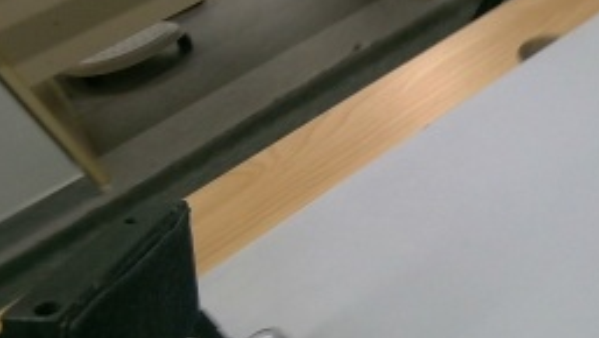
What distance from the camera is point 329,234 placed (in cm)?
32.2

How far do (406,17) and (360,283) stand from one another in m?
1.462

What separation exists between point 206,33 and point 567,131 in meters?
1.688

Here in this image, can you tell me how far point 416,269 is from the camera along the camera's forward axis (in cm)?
28.6

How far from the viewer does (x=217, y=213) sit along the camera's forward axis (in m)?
0.391

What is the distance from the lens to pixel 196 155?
1.441 m

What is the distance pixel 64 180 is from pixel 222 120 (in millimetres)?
437

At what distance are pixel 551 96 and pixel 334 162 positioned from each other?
6.57 inches

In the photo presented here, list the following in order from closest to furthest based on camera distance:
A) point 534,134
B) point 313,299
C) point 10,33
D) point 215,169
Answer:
point 313,299
point 534,134
point 10,33
point 215,169

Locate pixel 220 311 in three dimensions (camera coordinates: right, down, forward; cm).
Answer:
(-4.6, 8.5, 30.7)

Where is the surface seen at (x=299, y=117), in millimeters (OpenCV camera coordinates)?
(5, -141, 1425)

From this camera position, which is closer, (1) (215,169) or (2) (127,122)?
(1) (215,169)

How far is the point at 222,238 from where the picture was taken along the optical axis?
37.1 cm

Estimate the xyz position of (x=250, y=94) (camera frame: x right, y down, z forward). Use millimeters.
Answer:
(-140, -222, 1558)

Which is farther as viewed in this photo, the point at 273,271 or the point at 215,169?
the point at 215,169

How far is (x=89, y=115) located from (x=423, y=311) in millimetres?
1636

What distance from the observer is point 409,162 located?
34.4cm

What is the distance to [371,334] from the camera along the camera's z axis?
0.267 m

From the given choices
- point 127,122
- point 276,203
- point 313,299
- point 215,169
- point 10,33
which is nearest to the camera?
point 313,299

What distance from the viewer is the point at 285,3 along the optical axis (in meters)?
1.869

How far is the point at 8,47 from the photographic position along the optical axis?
46.29 inches

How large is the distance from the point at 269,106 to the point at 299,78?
137 millimetres

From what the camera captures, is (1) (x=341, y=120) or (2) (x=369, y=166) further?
(1) (x=341, y=120)
